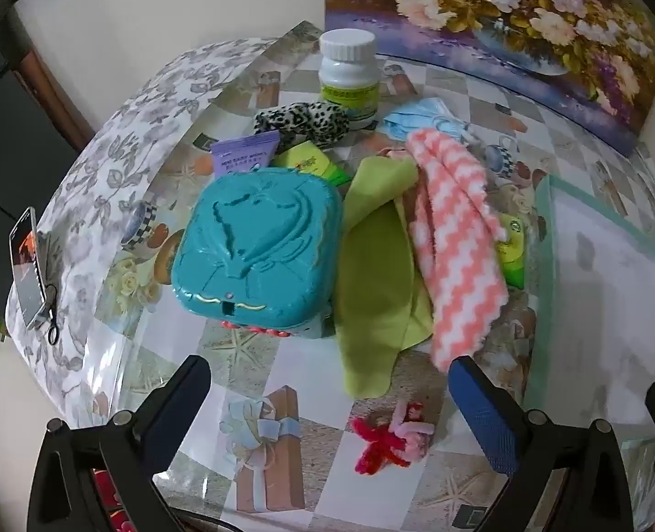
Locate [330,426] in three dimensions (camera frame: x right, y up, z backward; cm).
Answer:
(0.2, -10.9, -16.9)

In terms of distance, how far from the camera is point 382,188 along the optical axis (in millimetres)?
177

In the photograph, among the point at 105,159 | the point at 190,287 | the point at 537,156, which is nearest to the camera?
the point at 190,287

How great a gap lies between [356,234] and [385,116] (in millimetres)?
195

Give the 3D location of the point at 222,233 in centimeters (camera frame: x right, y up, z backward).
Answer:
(-5.0, 1.6, -12.6)

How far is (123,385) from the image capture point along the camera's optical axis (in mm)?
182

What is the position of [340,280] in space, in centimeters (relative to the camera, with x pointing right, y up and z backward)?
(0.8, -0.8, -16.2)

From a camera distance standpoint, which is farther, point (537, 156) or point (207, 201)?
point (537, 156)

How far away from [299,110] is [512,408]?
252 mm

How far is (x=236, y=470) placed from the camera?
0.510 feet

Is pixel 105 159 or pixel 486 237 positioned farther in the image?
pixel 105 159

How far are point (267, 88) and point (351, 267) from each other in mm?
300

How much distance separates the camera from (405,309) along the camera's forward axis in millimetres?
175

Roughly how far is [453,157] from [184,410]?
22.5 centimetres

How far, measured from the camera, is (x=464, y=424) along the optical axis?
0.523 feet

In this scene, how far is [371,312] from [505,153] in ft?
0.814

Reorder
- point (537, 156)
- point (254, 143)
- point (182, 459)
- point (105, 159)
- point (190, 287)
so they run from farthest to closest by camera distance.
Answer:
point (105, 159), point (537, 156), point (254, 143), point (182, 459), point (190, 287)

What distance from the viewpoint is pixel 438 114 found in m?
0.254

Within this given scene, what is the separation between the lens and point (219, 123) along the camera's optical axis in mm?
281

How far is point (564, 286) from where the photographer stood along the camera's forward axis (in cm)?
18.7

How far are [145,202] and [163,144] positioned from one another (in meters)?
0.128

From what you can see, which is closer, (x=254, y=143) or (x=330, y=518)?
(x=330, y=518)

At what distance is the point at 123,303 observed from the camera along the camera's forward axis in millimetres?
204
